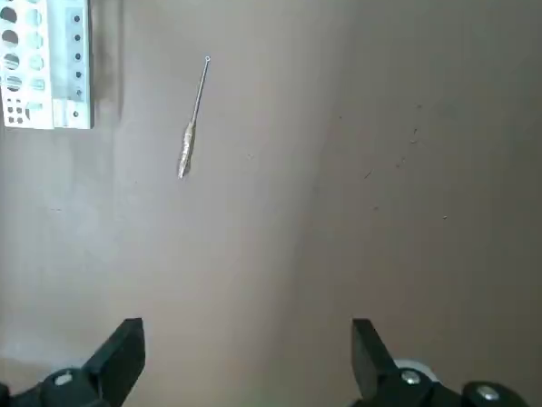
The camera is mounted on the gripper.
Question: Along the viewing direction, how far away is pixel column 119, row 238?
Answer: About 61.2 centimetres.

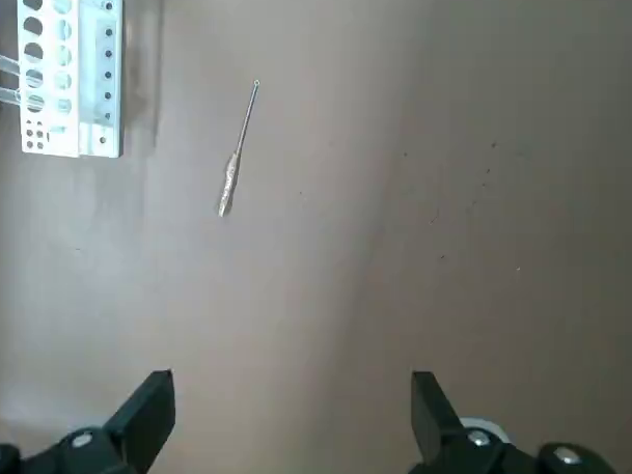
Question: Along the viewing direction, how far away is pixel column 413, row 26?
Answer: About 53.0 centimetres.

